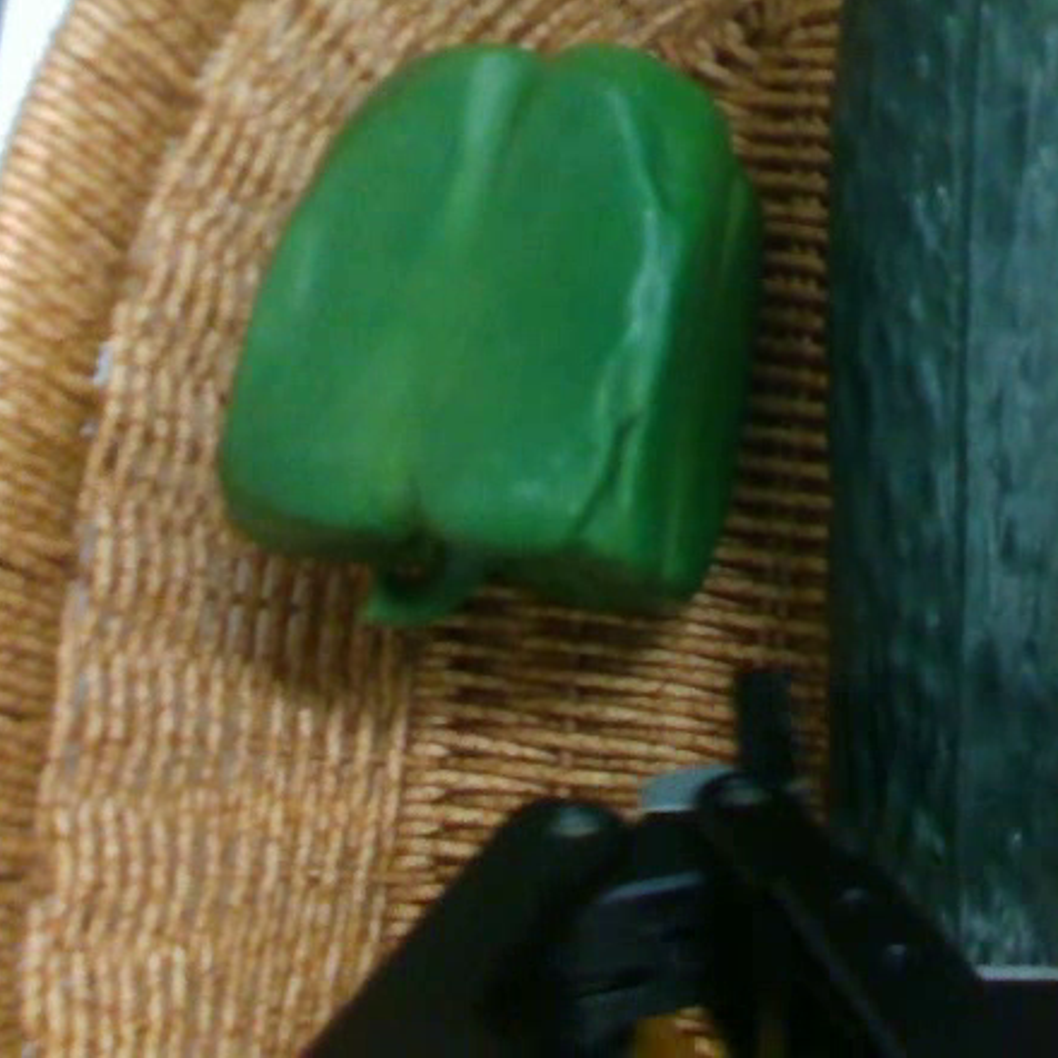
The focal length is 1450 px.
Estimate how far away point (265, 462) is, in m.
0.213
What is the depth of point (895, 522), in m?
0.185
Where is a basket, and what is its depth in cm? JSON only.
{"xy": [140, 869], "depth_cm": 23.5}
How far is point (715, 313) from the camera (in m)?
0.216
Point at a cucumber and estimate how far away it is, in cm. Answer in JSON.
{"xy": [977, 385], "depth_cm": 18.1}
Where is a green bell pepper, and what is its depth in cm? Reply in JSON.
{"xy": [501, 347], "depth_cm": 20.5}
